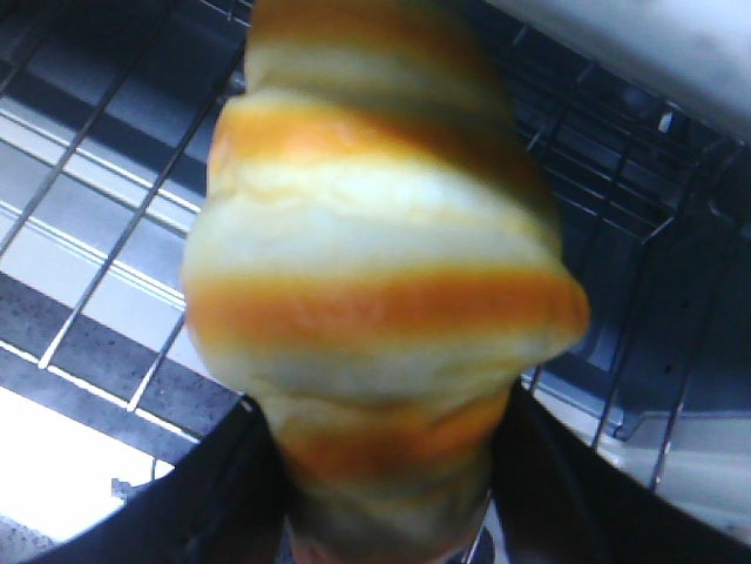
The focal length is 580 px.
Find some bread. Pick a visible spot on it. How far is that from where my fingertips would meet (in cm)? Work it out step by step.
Where the fingertips would meet: pixel (386, 427), depth ≈ 11.7 cm
Bread: pixel (377, 281), depth ≈ 7.9 cm
Ahead = object depth − fingertip depth = 7.9 − 11.7 = -3.8 cm
Right of the fingertips ≈ -0.2 cm
Down from the fingertips ≈ -3.0 cm
Distance = √(ahead² + right² + down²) = √((-3.8)² + (-0.2)² + (-3.0)²) = 4.8 cm
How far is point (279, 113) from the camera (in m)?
0.086
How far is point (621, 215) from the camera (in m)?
0.236
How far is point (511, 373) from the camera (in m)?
0.090
